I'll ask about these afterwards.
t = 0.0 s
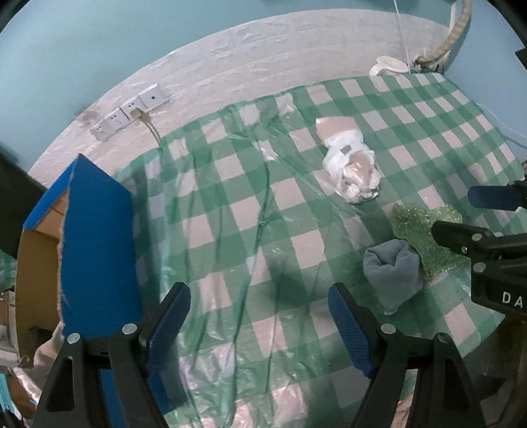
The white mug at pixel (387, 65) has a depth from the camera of 50 cm.
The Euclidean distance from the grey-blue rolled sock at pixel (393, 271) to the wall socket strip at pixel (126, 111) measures 86 cm.
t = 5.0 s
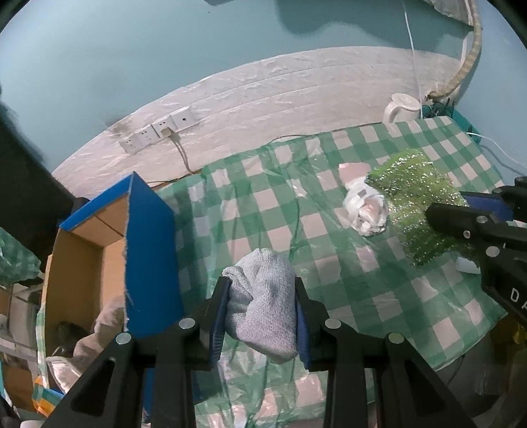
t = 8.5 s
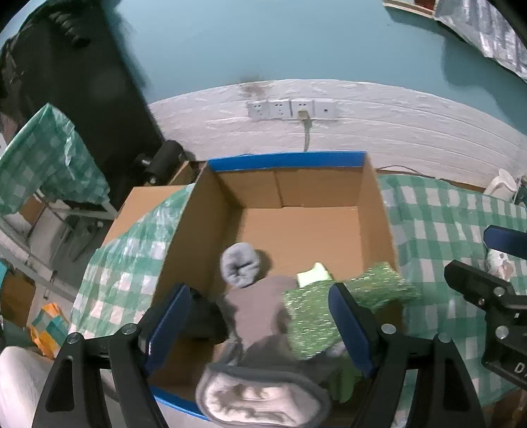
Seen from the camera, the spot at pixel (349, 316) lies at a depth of 8 cm.
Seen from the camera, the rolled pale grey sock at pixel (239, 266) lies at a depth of 26 cm.
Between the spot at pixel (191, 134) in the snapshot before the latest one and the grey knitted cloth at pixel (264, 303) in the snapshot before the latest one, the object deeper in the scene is the spot at pixel (191, 134) in the snapshot before the latest one.
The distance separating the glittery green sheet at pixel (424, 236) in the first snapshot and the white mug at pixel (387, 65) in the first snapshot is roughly 67 cm.
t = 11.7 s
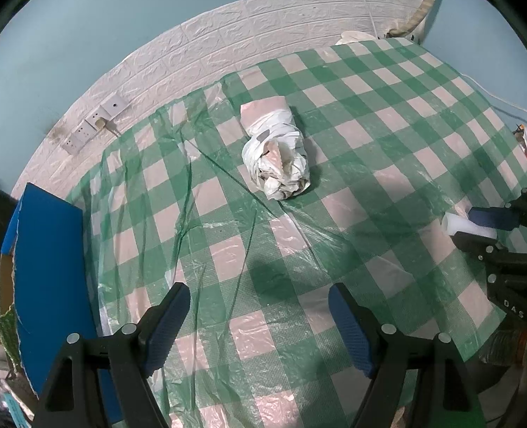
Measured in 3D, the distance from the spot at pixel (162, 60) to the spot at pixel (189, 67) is 10 cm.
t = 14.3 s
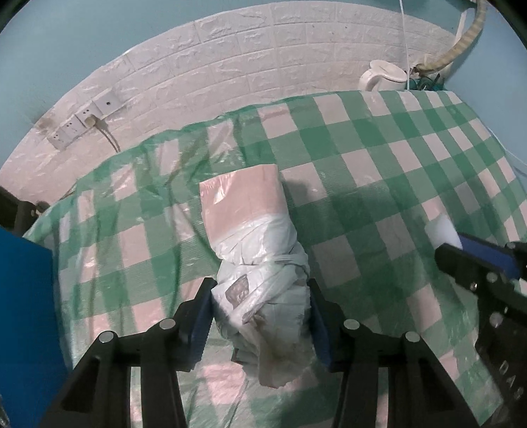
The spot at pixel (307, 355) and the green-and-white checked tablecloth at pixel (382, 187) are 15 cm apart.
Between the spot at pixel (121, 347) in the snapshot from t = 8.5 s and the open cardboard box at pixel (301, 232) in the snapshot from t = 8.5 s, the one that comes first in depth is the spot at pixel (121, 347) in the snapshot from t = 8.5 s.
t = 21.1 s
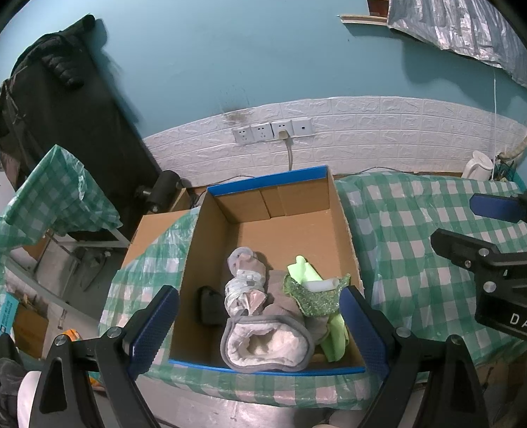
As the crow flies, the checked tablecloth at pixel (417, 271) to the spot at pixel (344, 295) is 29 cm.
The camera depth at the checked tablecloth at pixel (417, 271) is 29 cm.
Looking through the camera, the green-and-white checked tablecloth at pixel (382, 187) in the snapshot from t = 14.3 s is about 17 cm away.
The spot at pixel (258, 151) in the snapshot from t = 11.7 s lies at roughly 17 cm from the camera.
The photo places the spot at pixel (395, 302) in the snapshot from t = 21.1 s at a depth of 26 cm.
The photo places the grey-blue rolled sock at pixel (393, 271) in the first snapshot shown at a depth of 14 cm.
